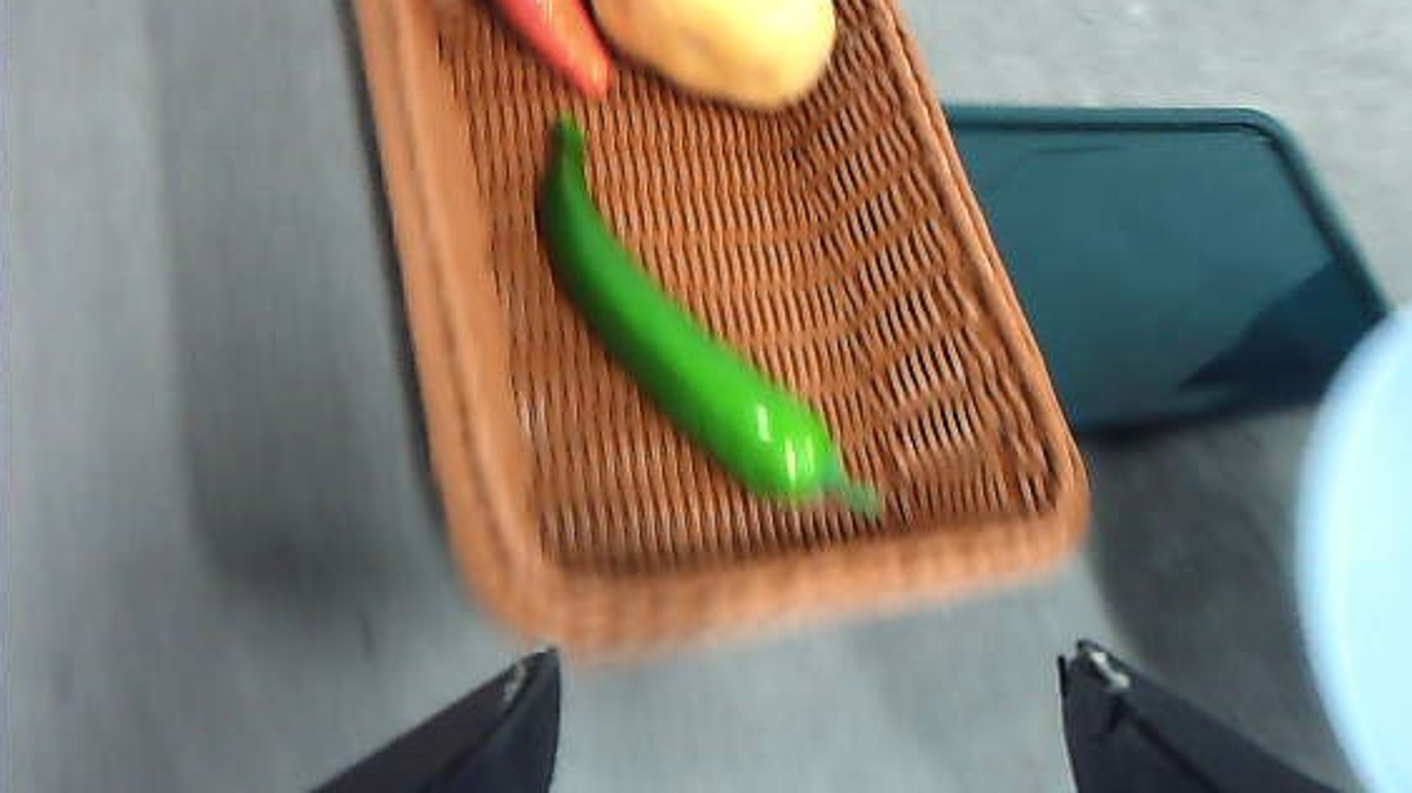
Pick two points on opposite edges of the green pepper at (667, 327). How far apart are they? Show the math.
True size: about 14.4 cm
Opposite edges: (545, 181), (814, 503)
Size in pixels = sqrt((814 - 545)^2 + (503 - 181)^2) = 420 px
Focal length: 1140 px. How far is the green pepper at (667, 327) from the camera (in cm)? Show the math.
Depth = focal length * true size / size in pixels = 1140 * 14.4 / 420 = 39.1 cm
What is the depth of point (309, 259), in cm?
37.2
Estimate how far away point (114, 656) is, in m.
0.301
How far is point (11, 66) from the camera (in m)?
0.364
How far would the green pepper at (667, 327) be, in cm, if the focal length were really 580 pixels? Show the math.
Depth = focal length * true size / size in pixels = 580 * 14.4 / 420 = 19.9 cm
